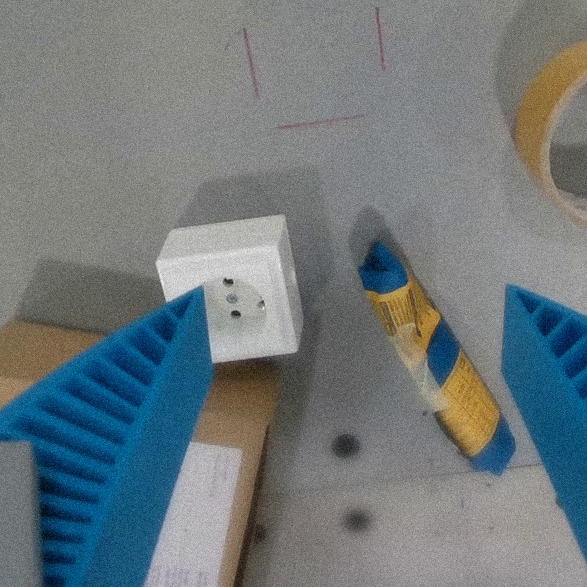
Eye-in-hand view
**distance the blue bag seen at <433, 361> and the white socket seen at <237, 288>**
Around 11.4 cm, point to point.

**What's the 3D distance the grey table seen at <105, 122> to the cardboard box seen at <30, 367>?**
Close to 13.1 cm.

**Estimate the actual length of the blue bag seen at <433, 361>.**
It measures roughly 15.1 cm.

